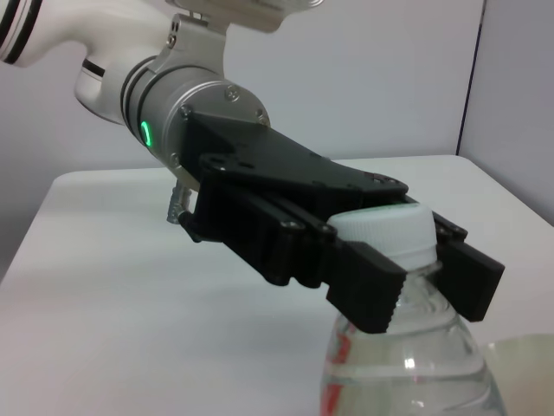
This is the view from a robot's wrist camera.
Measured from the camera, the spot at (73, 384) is 39.1 cm away.
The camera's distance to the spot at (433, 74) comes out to 76.7 cm.
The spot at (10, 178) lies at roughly 70.9 cm from the camera.
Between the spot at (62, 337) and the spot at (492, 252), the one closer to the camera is the spot at (62, 337).
